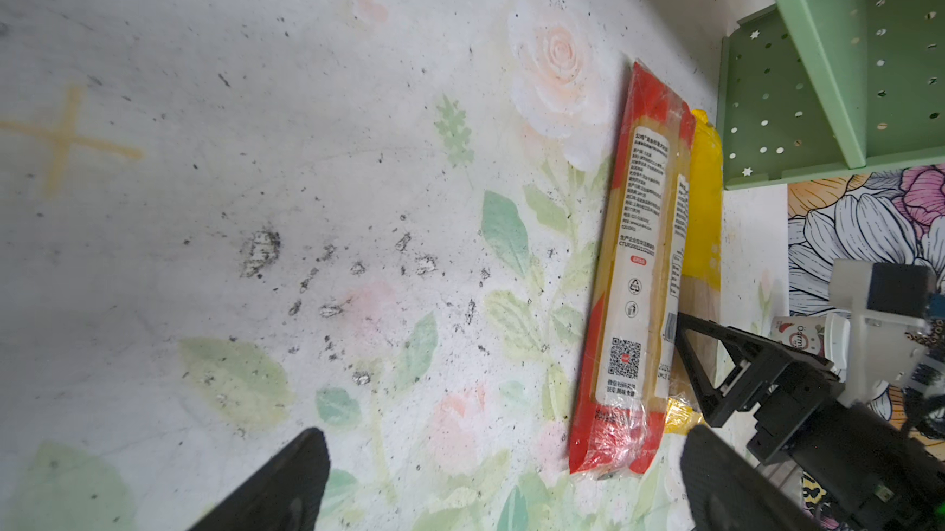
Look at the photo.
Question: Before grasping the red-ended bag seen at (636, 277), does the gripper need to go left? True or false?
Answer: False

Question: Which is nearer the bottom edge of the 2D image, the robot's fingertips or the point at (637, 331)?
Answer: The robot's fingertips

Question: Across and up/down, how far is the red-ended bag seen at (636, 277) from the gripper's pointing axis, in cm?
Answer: Right by 9.4 centimeters, then down by 4.9 centimeters

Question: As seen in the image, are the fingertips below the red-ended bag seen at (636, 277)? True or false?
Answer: True

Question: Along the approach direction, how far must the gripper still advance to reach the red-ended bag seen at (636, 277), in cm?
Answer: Approximately 15.9 centimeters

